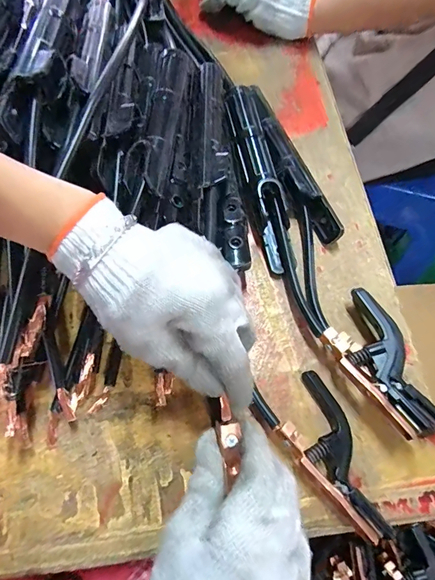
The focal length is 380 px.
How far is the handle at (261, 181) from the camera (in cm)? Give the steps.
Edges: (229, 91), (285, 269)
Real size ≈ 17.5 cm
Size in pixels = √((285 - 229)² + (269 - 91)²) = 187 px
Depth = focal length × real size / size in pixels = 380 × 17.5 / 187 = 35.6 cm
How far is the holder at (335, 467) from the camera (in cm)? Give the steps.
Edges: (255, 387), (372, 543)
Real size ≈ 14.4 cm
Size in pixels = √((372 - 255)² + (543 - 387)²) = 195 px
Depth = focal length × real size / size in pixels = 380 × 14.4 / 195 = 28.1 cm
